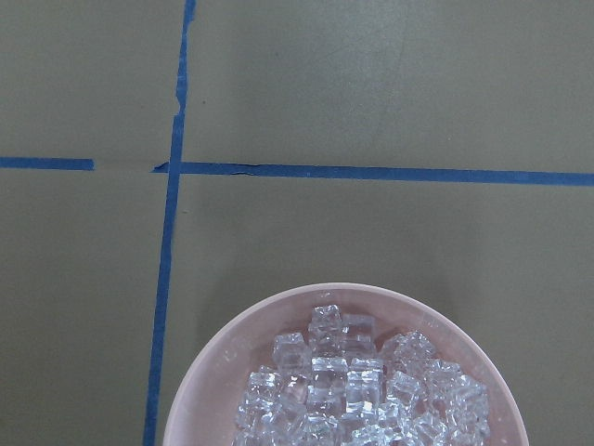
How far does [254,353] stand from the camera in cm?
30.7

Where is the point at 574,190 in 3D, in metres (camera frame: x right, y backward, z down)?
(0.218, -0.338, -0.024)

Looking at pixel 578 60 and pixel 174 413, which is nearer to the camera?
pixel 174 413

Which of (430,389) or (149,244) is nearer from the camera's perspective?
(430,389)

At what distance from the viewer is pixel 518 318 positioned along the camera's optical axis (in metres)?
0.331

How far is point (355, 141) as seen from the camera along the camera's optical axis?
1.170 ft

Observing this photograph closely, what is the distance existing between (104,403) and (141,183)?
0.183 m

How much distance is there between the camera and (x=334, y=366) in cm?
29.6

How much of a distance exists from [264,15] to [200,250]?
212 millimetres

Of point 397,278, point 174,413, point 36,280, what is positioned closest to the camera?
point 174,413

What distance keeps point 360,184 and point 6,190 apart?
1.015ft

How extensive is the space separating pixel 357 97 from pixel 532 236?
17.9cm

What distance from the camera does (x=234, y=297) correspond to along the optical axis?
349 mm

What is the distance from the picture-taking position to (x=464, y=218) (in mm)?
343

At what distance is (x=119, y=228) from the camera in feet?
1.195

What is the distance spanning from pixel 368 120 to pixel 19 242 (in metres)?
0.317

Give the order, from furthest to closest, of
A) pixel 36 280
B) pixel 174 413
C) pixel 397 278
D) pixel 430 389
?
pixel 36 280 → pixel 397 278 → pixel 430 389 → pixel 174 413

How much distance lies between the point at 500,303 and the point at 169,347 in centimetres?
26.5

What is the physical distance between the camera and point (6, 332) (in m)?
0.362

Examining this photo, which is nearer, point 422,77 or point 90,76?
point 422,77

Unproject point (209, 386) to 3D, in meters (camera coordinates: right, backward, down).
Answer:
(-0.056, -0.270, 0.103)

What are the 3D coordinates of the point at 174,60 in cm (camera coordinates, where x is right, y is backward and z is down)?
(-10.8, -37.8, -14.1)

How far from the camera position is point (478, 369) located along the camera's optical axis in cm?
24.7
